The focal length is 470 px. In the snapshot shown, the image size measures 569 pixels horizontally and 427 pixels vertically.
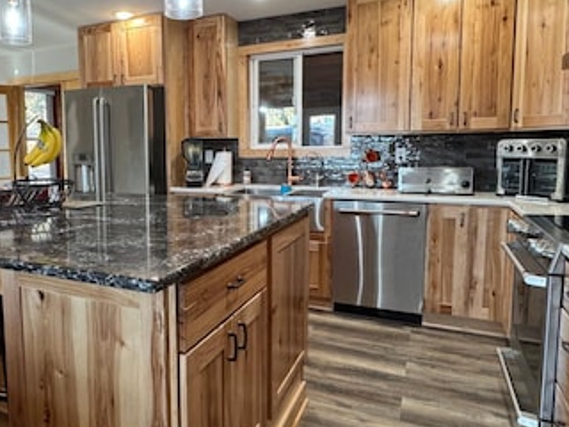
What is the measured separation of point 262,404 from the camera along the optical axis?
174 cm

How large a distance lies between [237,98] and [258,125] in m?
0.31

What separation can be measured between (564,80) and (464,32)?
0.69 metres

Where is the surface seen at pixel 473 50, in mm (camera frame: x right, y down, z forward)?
(1182, -1066, 3313)

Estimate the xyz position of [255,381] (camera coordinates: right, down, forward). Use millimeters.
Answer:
(-116, 572, 1648)

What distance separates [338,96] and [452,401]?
239cm

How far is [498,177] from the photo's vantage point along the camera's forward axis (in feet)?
11.3

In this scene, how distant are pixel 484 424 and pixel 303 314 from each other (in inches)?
34.7

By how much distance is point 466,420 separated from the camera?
229 centimetres

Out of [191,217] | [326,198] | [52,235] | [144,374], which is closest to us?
[144,374]

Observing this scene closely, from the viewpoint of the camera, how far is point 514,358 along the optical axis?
2468 millimetres

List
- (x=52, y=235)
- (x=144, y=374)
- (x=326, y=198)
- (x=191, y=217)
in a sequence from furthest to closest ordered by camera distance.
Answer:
(x=326, y=198), (x=191, y=217), (x=52, y=235), (x=144, y=374)

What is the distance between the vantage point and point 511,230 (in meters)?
2.66

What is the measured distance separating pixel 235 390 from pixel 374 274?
6.75 ft

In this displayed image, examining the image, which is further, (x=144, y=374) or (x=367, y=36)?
(x=367, y=36)

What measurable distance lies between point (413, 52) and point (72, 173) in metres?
2.88

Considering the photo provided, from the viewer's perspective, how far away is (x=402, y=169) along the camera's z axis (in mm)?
3653

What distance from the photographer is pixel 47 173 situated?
555cm

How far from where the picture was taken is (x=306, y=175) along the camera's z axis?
159 inches

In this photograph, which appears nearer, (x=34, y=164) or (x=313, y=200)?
(x=34, y=164)

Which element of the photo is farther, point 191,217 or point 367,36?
point 367,36

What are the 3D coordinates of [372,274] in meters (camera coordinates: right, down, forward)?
(0.55, 0.41, 3.39)

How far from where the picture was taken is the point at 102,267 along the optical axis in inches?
41.7
